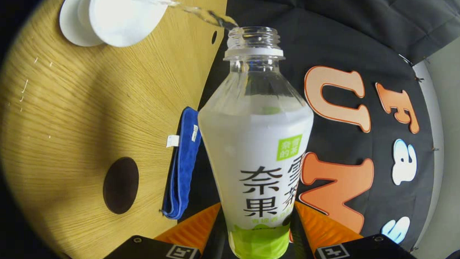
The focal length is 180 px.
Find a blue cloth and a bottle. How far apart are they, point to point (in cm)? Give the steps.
Blue cloth: at (189, 133), depth ≈ 46.9 cm
Bottle: at (256, 116), depth ≈ 7.1 cm
Difference across the image ≈ 18.8 cm
Depth difference = 46.9 − 7.1 = 39.8 cm
Distance = √(difference across the image² + depth difference²) = √(18.8² + 39.8²) = 44.0 cm
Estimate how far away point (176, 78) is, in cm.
34.3
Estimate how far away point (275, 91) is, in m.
0.078
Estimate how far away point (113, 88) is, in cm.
14.9
